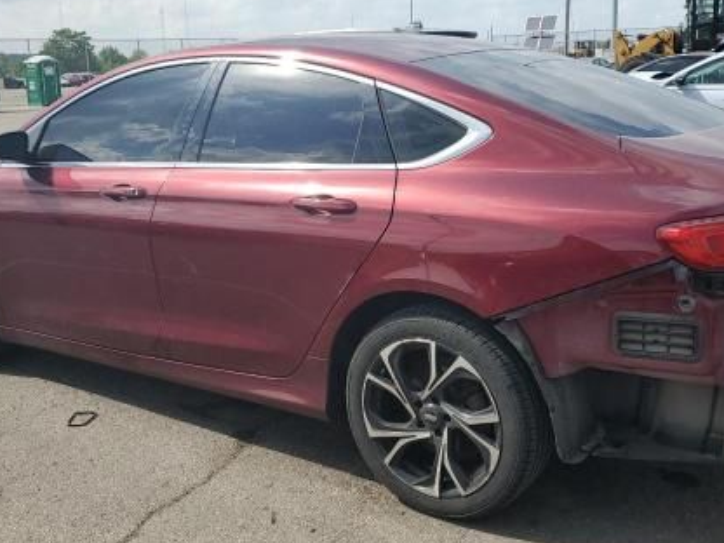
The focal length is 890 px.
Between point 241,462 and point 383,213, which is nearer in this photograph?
point 383,213

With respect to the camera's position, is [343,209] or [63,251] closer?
[343,209]

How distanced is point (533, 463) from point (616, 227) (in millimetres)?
849

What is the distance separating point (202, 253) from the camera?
3528 mm

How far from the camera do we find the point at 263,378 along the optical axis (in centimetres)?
350

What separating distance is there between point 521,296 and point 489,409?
44 cm

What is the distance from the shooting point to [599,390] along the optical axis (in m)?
2.89

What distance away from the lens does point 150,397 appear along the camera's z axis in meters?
4.36

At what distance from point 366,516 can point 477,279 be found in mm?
996

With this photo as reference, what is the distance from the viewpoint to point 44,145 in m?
4.26

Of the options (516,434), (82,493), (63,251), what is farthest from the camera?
(63,251)

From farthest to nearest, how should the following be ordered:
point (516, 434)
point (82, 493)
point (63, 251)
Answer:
1. point (63, 251)
2. point (82, 493)
3. point (516, 434)

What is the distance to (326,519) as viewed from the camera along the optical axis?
10.4ft

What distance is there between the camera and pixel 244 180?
3.43m

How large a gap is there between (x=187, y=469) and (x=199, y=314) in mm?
630

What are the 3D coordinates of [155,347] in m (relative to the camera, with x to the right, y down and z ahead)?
(-0.89, 0.33, 3.83)

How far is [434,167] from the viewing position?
3.02m

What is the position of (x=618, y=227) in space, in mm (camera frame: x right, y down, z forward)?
(761, -132, 2611)

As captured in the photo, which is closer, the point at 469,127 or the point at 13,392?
the point at 469,127

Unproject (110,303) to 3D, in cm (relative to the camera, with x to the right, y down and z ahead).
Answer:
(-112, 14, 396)

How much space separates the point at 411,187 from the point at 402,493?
111cm

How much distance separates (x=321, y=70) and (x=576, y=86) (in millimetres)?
989

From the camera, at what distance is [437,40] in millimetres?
3807
